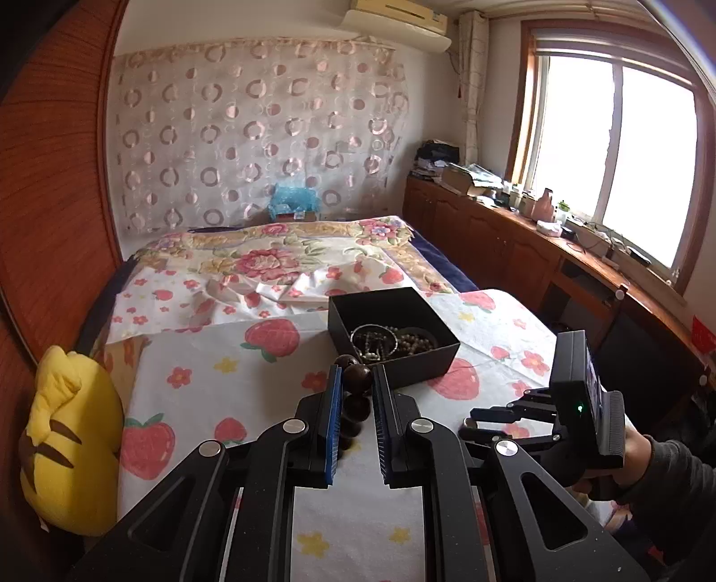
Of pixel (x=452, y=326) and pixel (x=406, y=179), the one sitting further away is pixel (x=406, y=179).
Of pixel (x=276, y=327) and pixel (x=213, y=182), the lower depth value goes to pixel (x=276, y=327).
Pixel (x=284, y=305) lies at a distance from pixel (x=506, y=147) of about 1.96 m.
